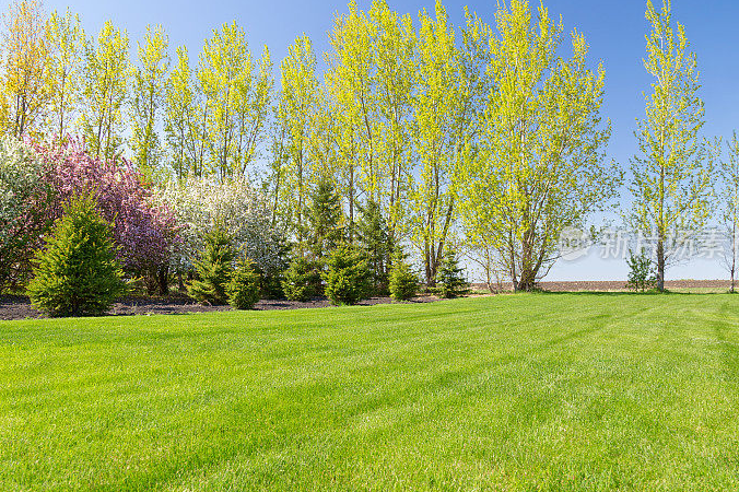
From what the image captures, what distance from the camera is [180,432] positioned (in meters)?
2.97

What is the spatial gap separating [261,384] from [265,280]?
16.1 m

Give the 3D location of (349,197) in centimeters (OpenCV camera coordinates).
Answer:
(-110, -265, 2327)

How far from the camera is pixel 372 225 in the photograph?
21559mm

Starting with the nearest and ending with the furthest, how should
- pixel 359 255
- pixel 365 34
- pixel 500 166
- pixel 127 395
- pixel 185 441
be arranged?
pixel 185 441, pixel 127 395, pixel 359 255, pixel 500 166, pixel 365 34

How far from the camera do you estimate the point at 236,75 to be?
80.3 ft

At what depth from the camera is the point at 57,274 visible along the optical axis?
9.60 meters

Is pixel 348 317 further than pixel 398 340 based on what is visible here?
Yes

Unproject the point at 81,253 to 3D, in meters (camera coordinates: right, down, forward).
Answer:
(-6.69, 0.16, 9.89)

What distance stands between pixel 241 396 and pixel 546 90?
20.8 meters

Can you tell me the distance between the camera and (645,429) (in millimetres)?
3263

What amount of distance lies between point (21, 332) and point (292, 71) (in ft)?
72.2

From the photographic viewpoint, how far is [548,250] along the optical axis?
20.6 metres

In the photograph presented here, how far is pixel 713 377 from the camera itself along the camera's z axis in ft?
15.7

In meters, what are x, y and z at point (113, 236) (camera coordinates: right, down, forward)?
(-9.49, -0.35, 15.76)

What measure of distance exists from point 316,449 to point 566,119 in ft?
68.2

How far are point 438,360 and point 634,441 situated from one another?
2469 mm

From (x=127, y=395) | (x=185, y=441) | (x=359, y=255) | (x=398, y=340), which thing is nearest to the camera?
(x=185, y=441)

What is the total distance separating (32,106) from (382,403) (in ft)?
77.1

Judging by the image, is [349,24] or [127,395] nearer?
[127,395]

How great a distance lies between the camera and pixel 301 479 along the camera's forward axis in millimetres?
2428

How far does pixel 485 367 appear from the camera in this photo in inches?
196

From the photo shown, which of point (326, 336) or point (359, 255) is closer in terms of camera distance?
point (326, 336)
